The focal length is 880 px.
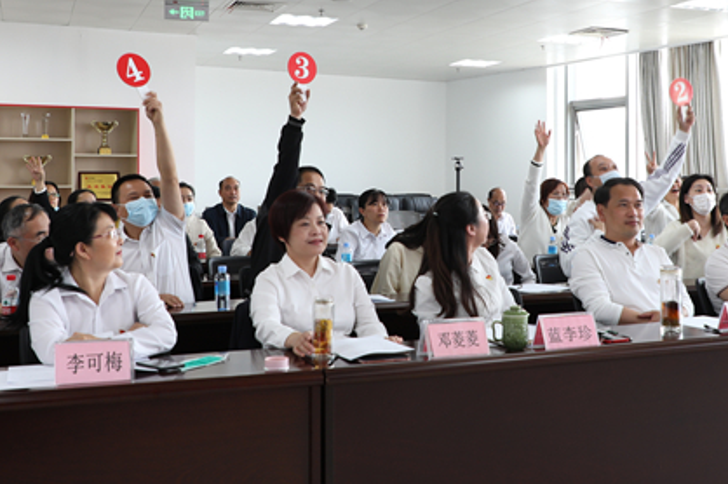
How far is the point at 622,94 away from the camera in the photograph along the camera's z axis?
12119 mm

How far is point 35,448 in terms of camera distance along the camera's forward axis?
7.42ft

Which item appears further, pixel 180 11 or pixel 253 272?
pixel 180 11

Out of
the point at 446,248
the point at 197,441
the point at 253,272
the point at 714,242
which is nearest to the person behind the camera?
the point at 197,441

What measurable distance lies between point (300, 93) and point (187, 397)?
2023mm

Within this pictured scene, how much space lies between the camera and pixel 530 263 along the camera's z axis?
606 centimetres

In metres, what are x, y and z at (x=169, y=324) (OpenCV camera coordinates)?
(-0.63, 0.27, 3.04)

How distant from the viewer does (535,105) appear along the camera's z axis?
1294 centimetres

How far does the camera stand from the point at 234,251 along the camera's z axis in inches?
254

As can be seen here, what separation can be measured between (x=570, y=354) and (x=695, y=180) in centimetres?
301

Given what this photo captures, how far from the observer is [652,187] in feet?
16.8

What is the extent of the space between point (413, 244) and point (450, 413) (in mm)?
1219

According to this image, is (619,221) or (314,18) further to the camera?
(314,18)

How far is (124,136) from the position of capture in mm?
9897

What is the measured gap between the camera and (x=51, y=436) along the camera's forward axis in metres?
2.27

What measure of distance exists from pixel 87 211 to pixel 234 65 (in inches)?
412

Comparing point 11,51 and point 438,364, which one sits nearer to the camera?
point 438,364

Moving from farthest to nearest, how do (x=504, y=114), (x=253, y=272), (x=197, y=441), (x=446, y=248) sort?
(x=504, y=114), (x=253, y=272), (x=446, y=248), (x=197, y=441)

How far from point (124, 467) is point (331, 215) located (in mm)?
4274

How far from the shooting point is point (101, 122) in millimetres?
9716

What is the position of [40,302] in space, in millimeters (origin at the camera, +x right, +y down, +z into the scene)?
(-985, 177, 2859)

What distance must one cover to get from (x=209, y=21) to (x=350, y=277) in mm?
6791

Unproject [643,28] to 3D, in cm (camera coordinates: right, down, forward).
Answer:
(312, -238, 944)
